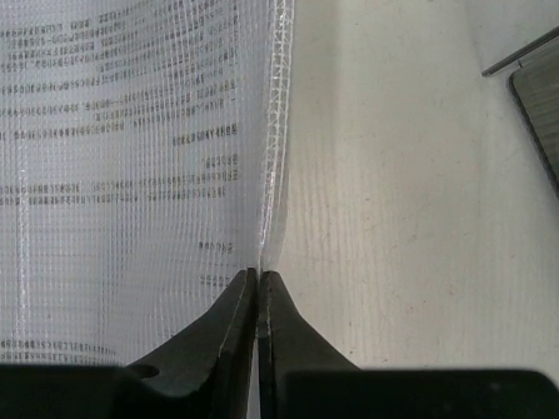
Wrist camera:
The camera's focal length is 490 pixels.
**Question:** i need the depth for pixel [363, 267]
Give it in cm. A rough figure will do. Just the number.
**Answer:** 23

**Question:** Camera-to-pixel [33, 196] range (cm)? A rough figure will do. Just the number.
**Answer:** 22

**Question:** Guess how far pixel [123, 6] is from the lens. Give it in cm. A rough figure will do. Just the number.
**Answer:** 21

